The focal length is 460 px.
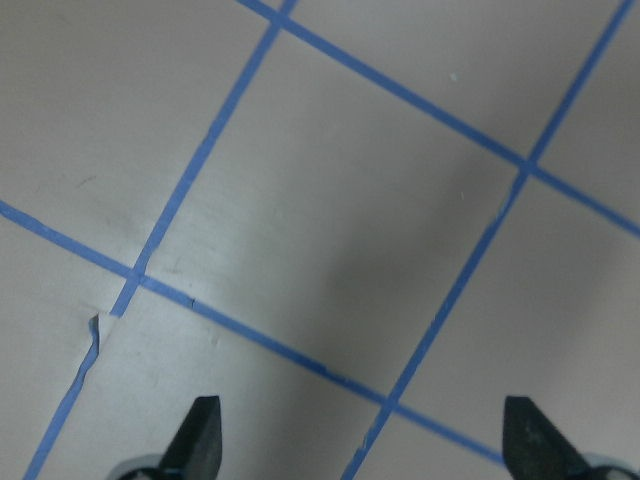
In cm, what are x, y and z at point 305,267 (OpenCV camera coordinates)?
(-1.6, 2.4, 39.7)

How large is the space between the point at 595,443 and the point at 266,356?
31.4 centimetres

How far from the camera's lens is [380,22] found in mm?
375

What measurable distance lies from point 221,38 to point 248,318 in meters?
0.233

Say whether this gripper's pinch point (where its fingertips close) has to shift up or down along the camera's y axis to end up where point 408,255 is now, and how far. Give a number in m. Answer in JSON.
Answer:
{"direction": "up", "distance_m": 0.044}

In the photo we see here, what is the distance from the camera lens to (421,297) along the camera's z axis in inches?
15.88

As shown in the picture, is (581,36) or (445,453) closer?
(581,36)

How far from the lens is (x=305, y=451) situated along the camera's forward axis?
1.367ft

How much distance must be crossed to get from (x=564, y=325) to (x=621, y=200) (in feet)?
0.391

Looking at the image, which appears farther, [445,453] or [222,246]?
[445,453]

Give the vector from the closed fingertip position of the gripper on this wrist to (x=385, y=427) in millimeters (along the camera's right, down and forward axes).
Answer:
(43, 111, 256)

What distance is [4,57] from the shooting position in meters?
0.368

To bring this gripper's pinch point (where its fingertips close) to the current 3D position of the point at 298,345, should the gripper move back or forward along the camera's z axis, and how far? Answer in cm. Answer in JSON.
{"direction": "forward", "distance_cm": 24.4}

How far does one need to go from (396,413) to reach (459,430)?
0.060 meters

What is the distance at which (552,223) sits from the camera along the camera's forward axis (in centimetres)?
39.9

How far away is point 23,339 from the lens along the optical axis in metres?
0.395

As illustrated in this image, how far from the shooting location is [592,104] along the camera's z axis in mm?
388

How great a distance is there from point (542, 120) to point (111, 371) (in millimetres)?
427

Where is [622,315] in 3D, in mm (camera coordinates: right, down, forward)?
(266, 68, 411)

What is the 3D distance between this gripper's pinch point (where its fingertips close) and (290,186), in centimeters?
25.3

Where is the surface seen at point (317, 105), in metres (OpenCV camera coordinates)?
(-0.006, -0.110, 0.381)

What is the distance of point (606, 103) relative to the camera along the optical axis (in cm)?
38.8

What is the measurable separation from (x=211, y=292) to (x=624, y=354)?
0.373m

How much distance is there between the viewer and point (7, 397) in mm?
401

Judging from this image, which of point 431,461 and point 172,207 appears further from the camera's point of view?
point 431,461
